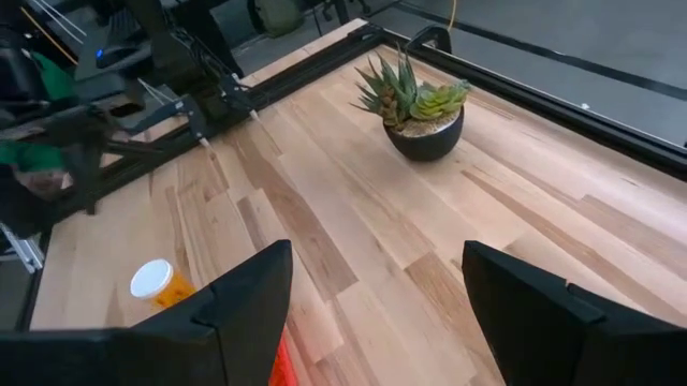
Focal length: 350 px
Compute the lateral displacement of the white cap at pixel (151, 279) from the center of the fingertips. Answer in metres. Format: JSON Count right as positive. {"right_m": -0.223}
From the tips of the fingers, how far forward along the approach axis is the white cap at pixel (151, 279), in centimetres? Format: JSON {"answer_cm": 21.6}
